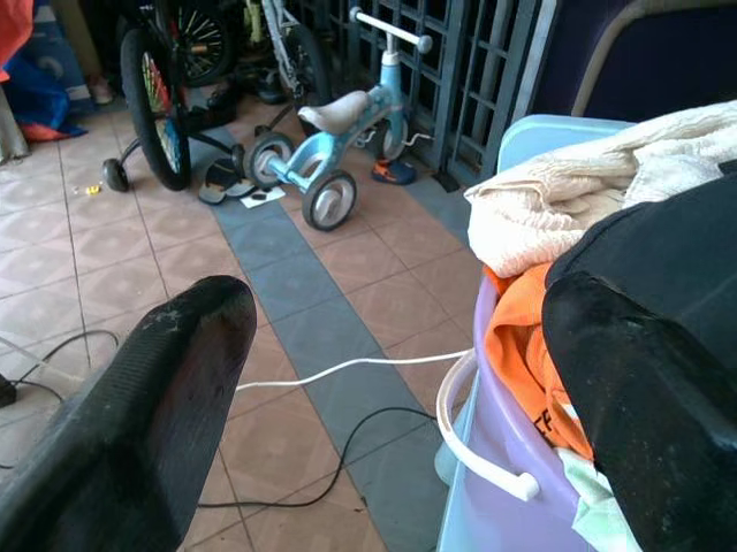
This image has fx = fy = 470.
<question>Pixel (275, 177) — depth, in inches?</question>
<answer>55in</answer>
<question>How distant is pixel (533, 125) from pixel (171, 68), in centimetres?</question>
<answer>127cm</answer>
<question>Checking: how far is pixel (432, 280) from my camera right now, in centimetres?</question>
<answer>118cm</answer>
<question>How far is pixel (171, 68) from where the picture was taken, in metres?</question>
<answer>1.36m</answer>
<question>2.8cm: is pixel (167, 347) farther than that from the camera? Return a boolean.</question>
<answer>true</answer>
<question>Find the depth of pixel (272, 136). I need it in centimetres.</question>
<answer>135cm</answer>
